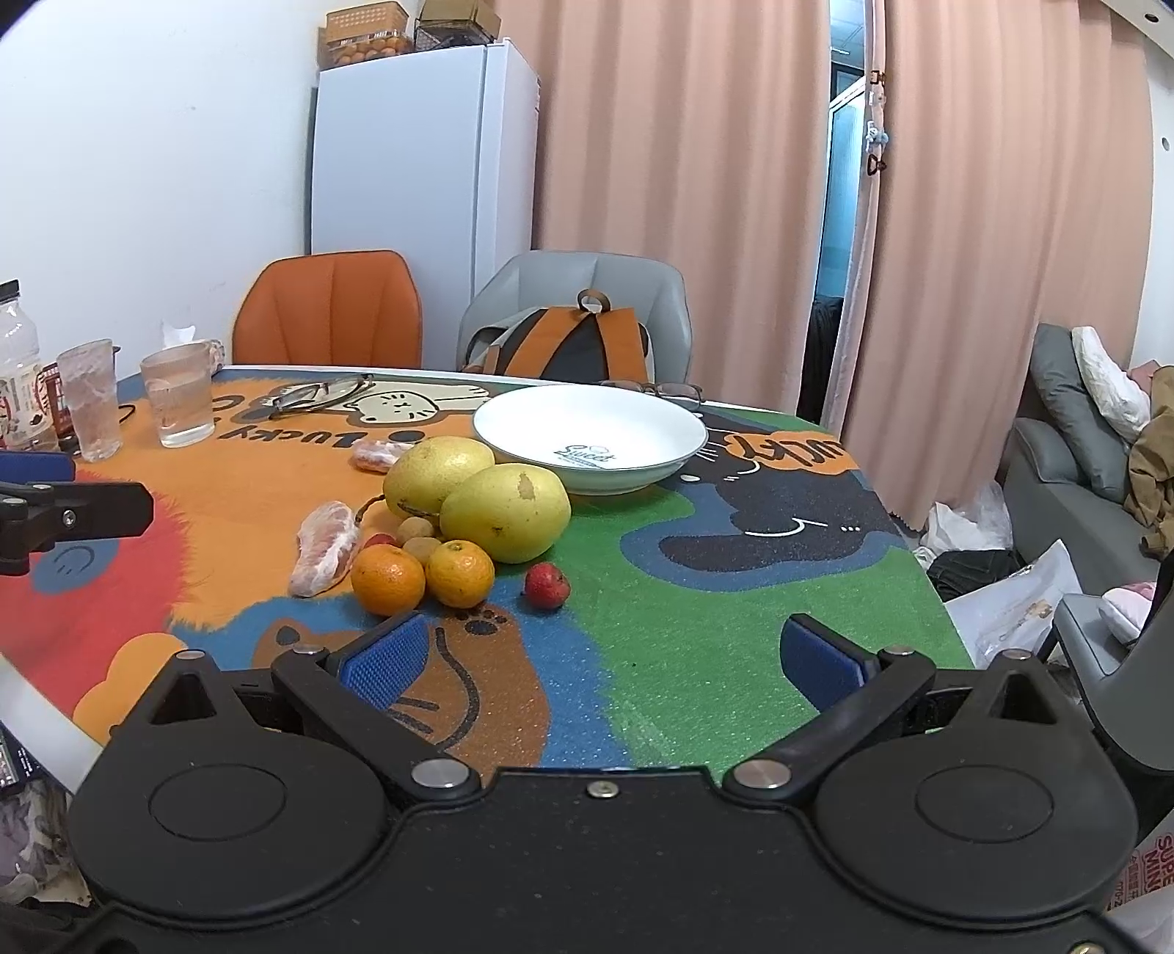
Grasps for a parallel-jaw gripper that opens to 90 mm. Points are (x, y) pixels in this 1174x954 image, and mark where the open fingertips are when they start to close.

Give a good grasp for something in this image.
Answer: [[508, 597], [584, 602]]

